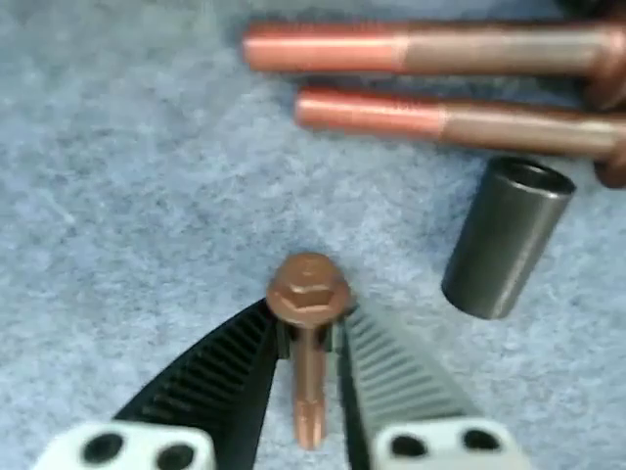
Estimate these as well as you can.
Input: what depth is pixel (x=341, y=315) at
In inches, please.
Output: 4.3 inches.
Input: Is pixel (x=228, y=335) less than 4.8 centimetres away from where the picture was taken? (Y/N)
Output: N.
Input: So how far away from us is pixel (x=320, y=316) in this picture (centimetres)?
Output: 10.5 centimetres.
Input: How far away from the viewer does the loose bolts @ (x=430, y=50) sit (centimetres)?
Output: 7.6 centimetres.
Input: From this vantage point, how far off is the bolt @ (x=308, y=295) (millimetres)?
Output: 105 millimetres.
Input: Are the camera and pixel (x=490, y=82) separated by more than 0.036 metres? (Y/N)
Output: Y.
